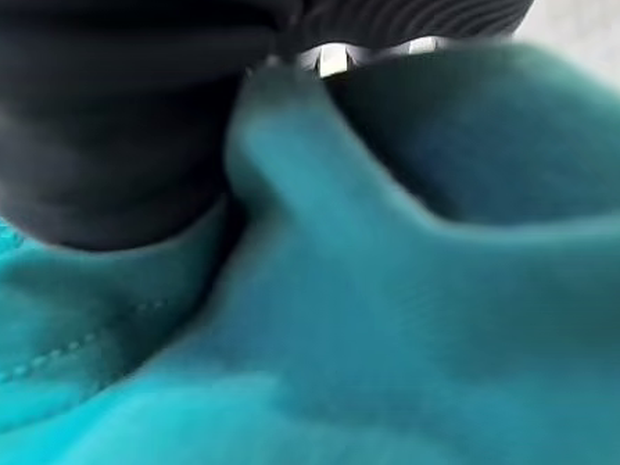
Quick one: depth of point (322, 446)? Give it in inches.

2.4

I'd like to know the distance between point (322, 446) and point (465, 263). Give it in inches.

1.4

Determine the distance from point (384, 9) to point (151, 399). Give it in inches.

3.0

I'd like the distance from the camera to point (235, 365). Give it in inches.

2.7

How far is point (465, 263) from where the picture was taken? Give it in inches.

2.7

what is distance of point (505, 164) to the camera
Give it in inches.

2.9

